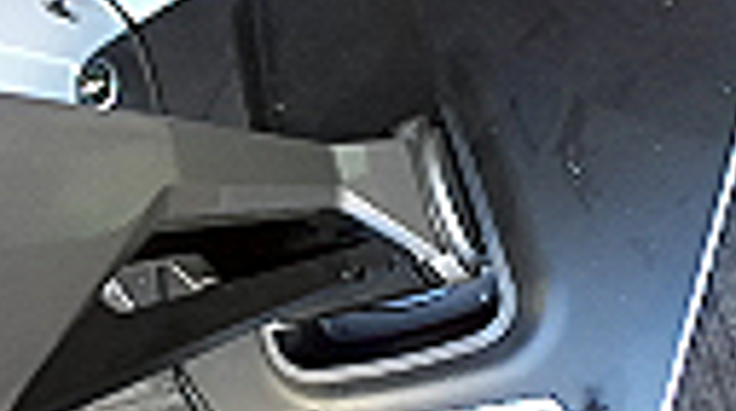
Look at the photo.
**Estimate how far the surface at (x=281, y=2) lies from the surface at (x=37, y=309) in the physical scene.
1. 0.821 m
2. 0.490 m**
2. 0.490 m

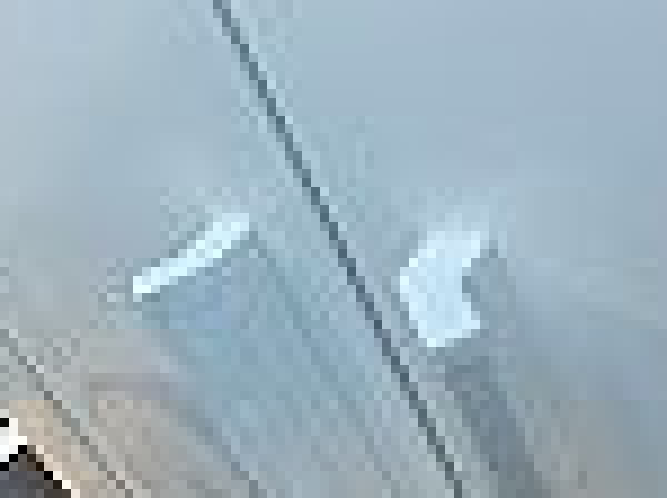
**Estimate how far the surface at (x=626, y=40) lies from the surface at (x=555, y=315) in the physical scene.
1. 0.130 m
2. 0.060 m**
2. 0.060 m

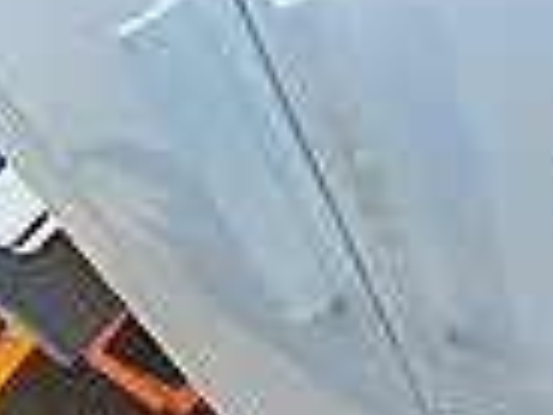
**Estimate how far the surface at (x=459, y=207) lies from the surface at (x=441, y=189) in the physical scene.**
0.011 m

